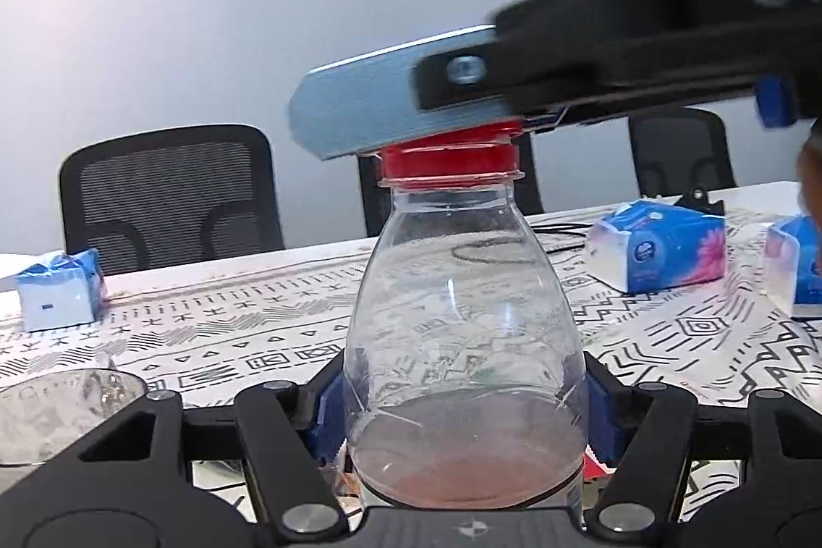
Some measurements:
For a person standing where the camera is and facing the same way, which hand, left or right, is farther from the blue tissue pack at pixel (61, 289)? right
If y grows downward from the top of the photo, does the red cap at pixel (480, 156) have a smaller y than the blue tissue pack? yes
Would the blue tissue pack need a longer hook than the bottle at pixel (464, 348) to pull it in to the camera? yes
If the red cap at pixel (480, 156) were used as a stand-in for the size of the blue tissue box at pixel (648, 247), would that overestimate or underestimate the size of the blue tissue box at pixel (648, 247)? underestimate
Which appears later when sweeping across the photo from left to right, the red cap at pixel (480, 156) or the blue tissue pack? the red cap
